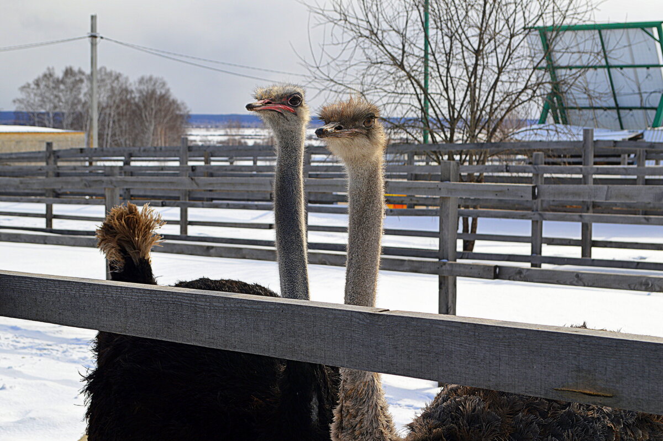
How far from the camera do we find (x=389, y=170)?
9.05m

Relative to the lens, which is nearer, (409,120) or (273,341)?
(273,341)

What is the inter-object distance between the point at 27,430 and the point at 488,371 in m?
2.89

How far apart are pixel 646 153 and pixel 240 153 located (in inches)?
276

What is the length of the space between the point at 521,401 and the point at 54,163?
12.6m

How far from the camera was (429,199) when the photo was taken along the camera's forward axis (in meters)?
9.72

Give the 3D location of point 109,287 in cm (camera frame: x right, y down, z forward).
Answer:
(-54, 16, 170)

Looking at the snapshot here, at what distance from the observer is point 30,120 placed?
61.8 meters

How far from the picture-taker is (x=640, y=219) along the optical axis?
7.36 m

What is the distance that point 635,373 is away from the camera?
1213 mm

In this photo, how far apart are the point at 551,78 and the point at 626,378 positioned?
854 centimetres

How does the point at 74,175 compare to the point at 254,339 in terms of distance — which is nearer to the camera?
the point at 254,339

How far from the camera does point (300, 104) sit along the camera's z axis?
3.09 meters

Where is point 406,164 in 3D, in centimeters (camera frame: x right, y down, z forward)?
(105, -77, 969)

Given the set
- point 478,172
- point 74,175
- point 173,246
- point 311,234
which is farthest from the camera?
point 74,175

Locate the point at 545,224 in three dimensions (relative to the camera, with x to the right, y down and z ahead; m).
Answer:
(4.14, 0.07, 13.53)

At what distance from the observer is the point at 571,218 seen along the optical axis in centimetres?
731

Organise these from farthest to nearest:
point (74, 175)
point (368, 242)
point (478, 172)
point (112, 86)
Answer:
1. point (112, 86)
2. point (74, 175)
3. point (478, 172)
4. point (368, 242)

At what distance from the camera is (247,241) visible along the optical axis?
866 centimetres

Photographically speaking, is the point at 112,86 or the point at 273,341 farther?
the point at 112,86

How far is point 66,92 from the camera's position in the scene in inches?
2269

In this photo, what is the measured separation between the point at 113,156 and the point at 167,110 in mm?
50533

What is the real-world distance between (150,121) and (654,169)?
53.7 m
